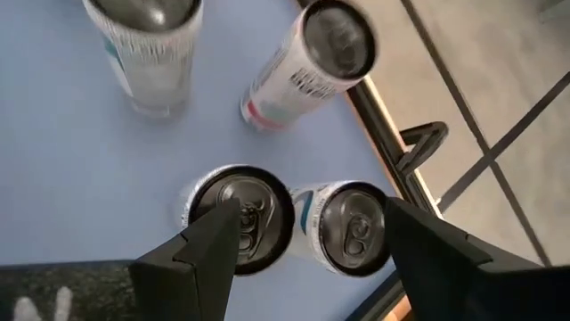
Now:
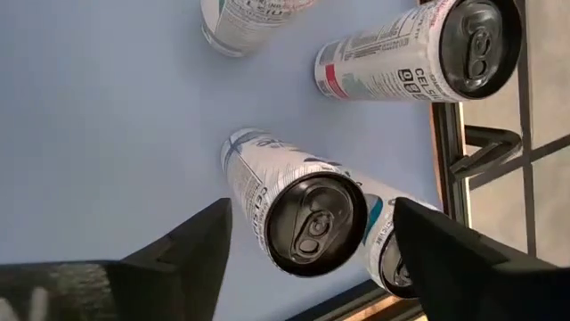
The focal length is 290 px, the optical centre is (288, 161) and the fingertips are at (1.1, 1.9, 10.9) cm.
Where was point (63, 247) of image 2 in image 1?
out of view
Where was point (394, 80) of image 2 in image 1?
[291, 89]
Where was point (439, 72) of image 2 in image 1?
[315, 65]
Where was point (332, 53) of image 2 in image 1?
[248, 93]
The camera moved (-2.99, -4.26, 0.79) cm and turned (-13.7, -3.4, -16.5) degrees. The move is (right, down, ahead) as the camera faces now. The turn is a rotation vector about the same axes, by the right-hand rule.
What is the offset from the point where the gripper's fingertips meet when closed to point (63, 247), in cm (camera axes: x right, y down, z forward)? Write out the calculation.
Match in image 1: out of view, so can't triangulate
Estimated depth: about 21.9 cm
Right of the camera: about -17.3 cm
Down from the camera: about 6.6 cm
From the fingertips = (right, down, depth) - fingertips = (-17.3, 6.6, 21.9) - (1.1, 1.9, 10.9) = (-18.4, 4.7, 11.0) cm
Between the fingers? no
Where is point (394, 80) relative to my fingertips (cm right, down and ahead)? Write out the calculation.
Match in image 1: (291, 89)
Lens distortion: small
Corrected for the turn = (291, 89) rotated by (13.7, 3.4, 16.5) degrees = (342, 17)
Disparity in y = 17 - 80 = -63 px
Pixels from centre = 17 - 161 = -144 px
Depth = (focal length * move down - pixels from centre * move ahead) / disparity = (290 * (-4.26) - (-144) * 0.79) / (-63) = (-1235.4 - (-113.76)) / (-63) = -1121.64 / (-63) = 17.8 cm
Right of the camera = (x - centre x) * depth / focal length = (394 - 288) * 17.8 / 290 = 6.5 cm
Down from the camera = (y - centre y) * depth / focal length = (80 - 161) * 17.8 / 290 = -5.0 cm
From the fingertips = (right, down, depth) - fingertips = (6.5, -5.0, 17.8) - (1.1, 1.9, 10.9) = (5.4, -6.9, 6.9) cm
Between the fingers? no
